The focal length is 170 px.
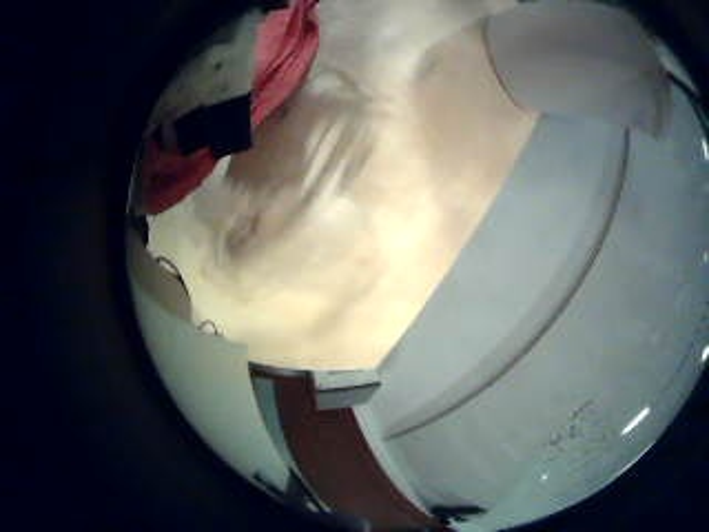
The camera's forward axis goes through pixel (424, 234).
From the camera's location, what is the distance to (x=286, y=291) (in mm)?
140

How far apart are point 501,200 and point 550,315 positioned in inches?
19.86

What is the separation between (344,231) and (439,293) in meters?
0.72

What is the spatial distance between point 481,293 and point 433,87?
68.5 centimetres

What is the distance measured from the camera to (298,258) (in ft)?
0.45

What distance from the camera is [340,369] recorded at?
0.789ft

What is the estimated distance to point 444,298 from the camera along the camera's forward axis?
2.501 feet

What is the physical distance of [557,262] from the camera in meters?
0.48

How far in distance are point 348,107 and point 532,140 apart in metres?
0.86

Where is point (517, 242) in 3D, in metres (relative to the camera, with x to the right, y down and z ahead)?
(0.361, 0.033, 0.603)

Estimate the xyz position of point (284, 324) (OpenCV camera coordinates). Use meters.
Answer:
(-0.178, 0.114, 0.151)

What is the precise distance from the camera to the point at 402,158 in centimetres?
14.8

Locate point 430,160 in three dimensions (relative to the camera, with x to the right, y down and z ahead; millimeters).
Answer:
(6, -76, 163)

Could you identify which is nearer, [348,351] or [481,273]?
[348,351]

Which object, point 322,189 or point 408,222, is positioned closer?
point 322,189

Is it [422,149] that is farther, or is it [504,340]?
[504,340]

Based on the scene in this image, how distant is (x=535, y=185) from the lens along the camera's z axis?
604 mm

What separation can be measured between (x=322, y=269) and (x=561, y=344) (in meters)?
0.69

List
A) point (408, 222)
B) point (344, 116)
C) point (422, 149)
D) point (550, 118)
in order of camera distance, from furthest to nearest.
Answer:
point (550, 118) → point (408, 222) → point (422, 149) → point (344, 116)

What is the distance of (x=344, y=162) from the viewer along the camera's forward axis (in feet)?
0.41

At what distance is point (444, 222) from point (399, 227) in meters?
0.06

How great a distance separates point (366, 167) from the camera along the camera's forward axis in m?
0.14

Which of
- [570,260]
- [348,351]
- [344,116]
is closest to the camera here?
[344,116]
